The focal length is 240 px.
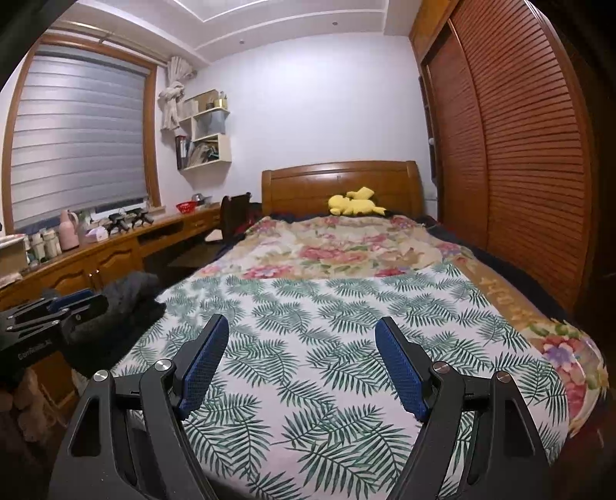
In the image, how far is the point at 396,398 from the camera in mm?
342

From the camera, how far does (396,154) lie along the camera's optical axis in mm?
1982

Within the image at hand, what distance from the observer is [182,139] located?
2.08 meters

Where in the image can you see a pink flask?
[69, 231]

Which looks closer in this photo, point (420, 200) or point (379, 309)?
point (379, 309)

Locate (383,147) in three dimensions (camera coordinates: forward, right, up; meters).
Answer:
(1.991, 0.791, 1.023)

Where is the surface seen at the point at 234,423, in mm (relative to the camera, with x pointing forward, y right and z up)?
(318, -111, -285)

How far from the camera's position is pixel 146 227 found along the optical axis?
4.554 ft

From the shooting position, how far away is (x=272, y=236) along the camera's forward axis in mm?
1726

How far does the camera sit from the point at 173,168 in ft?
6.94

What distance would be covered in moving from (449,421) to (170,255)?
1.97m

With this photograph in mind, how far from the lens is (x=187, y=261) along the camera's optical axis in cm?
163.4

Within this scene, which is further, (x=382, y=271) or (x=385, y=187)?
(x=385, y=187)

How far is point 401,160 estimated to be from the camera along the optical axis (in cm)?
198.8

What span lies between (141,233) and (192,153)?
125.8 cm

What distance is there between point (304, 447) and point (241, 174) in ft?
7.96

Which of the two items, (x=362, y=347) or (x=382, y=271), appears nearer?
(x=362, y=347)

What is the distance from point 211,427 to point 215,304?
0.49 meters
